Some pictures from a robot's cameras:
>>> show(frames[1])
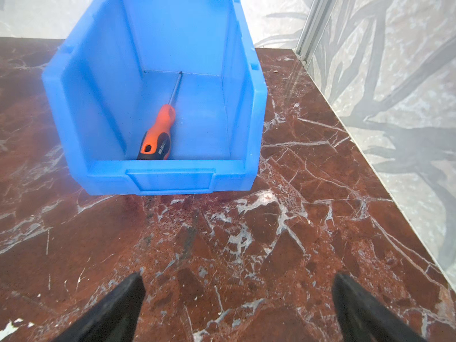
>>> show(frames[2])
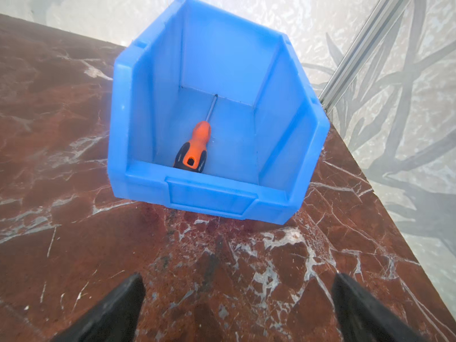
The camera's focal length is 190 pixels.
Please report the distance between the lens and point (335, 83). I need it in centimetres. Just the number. 45.2
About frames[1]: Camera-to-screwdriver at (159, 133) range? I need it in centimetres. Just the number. 21.6
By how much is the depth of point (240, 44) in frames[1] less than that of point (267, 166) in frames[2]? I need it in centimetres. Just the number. 3.1
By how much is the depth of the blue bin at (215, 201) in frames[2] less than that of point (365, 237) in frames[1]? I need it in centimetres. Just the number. 5.2
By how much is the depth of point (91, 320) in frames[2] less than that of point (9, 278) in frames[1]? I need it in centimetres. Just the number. 9.7
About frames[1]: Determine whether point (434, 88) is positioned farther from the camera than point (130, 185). yep
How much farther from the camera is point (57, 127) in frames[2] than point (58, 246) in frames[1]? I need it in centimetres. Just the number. 3.7
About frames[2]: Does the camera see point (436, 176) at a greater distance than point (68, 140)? yep
